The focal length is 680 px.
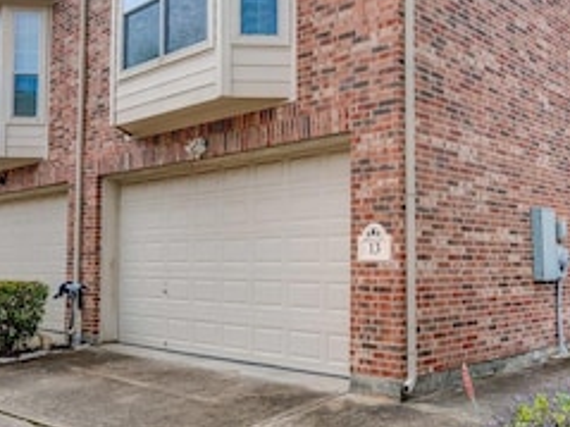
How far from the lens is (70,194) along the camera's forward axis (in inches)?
454

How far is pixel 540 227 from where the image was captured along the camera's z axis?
845 centimetres

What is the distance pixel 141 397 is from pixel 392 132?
3.75 metres

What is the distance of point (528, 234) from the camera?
27.8 ft

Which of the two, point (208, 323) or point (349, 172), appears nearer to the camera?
point (349, 172)

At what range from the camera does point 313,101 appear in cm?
731

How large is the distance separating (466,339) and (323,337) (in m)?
1.53

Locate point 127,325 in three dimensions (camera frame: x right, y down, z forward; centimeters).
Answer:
(-223, 157, 1078)

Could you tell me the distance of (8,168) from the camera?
13045mm

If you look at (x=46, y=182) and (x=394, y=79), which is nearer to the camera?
(x=394, y=79)

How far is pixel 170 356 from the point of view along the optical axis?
967 cm

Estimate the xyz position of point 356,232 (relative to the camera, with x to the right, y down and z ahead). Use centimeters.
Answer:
(74, 17, 684)

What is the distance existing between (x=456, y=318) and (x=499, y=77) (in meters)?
3.04

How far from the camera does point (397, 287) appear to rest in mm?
6533

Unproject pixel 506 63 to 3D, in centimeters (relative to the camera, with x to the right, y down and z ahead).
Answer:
(283, -191, 824)

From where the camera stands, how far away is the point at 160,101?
8.57 meters

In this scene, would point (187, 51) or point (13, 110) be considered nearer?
point (187, 51)

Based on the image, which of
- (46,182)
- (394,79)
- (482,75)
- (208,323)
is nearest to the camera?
(394,79)

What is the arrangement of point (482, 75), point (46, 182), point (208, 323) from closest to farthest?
point (482, 75) < point (208, 323) < point (46, 182)

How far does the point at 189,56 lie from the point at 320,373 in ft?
12.7

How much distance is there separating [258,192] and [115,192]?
329 cm

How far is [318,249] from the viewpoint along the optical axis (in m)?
7.60

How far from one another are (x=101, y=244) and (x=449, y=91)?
593 centimetres
